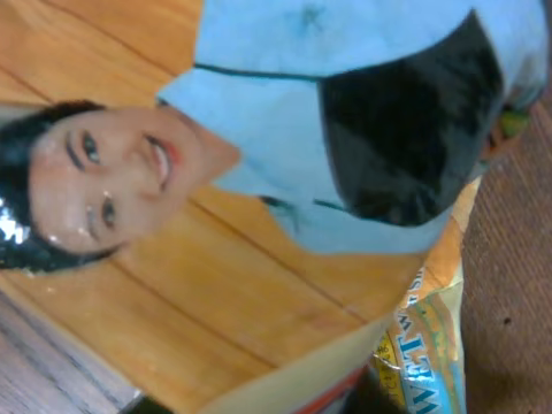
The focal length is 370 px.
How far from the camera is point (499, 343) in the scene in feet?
0.410

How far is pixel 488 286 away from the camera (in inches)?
4.65

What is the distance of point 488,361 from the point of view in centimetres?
12.7

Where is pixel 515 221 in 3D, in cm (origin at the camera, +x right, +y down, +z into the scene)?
(7.1, 0.4, 11.2)

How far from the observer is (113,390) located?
0.377 ft

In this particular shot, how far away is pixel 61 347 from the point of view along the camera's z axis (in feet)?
0.358

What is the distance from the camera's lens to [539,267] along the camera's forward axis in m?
0.118

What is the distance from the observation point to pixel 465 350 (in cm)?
12.4

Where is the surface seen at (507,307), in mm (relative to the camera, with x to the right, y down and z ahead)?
(74, 32, 121)

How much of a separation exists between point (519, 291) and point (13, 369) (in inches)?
6.24

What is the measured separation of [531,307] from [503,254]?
0.024 metres

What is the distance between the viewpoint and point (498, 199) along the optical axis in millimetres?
110

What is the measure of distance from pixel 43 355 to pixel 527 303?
0.498 feet

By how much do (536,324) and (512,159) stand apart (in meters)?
0.058

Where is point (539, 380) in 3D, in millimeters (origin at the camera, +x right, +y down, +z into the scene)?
(92, 60, 131)

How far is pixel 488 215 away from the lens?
111 mm
